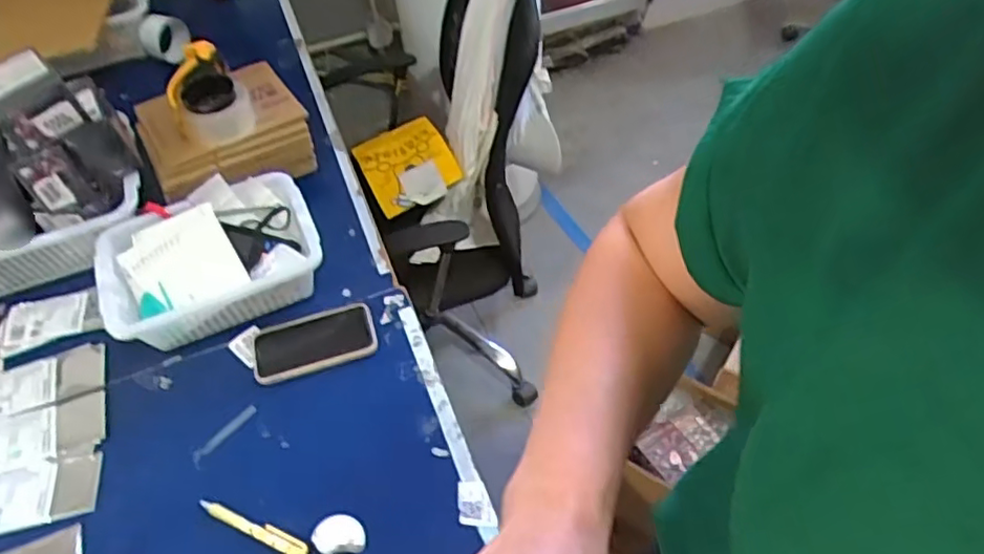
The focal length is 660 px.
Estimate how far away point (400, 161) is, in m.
1.362
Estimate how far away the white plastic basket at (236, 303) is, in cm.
87.1
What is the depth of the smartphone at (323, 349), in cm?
83.4
